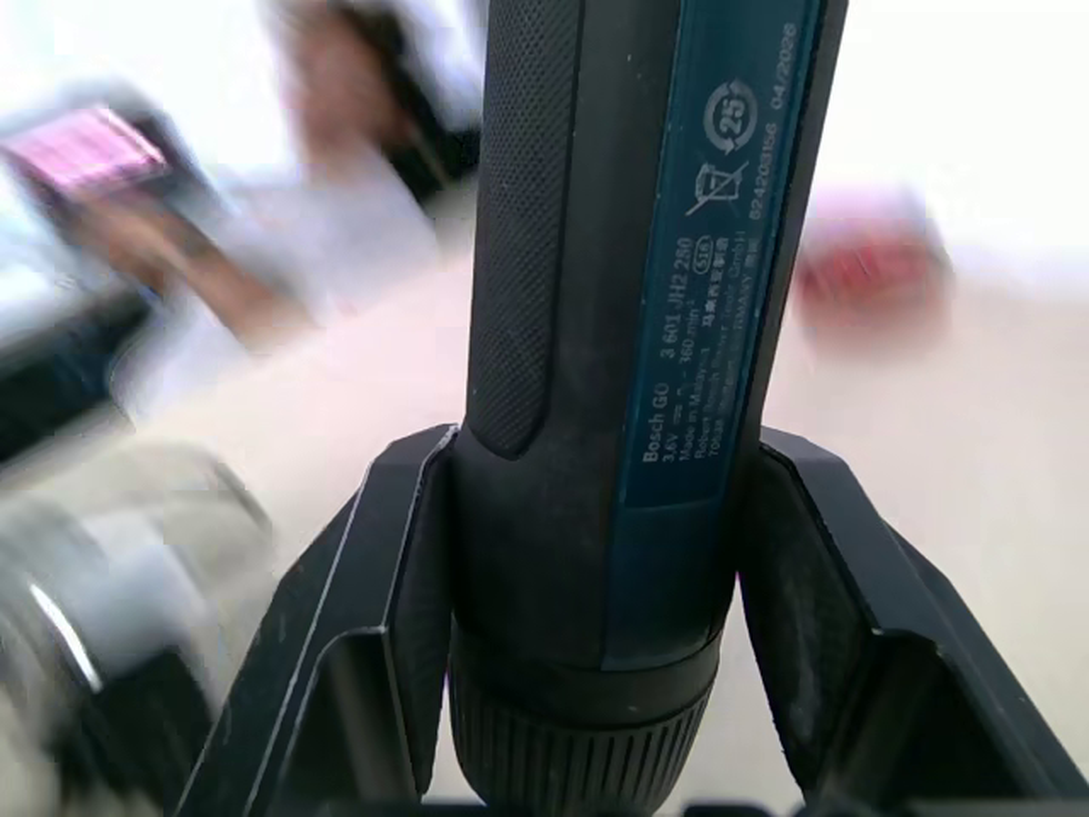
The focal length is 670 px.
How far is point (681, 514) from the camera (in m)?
0.071
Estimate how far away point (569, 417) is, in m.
0.067
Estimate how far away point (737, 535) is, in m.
0.079
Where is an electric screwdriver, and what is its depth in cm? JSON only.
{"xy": [644, 145], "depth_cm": 5.8}
